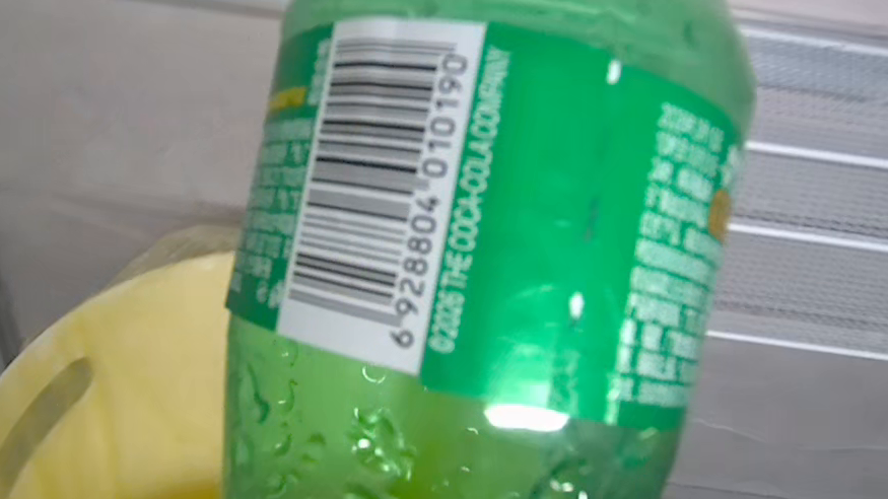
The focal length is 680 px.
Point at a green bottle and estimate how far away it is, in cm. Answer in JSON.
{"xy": [453, 495], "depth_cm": 6.5}
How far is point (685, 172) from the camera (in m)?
0.068
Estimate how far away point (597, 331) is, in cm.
6.5
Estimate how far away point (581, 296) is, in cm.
6.4
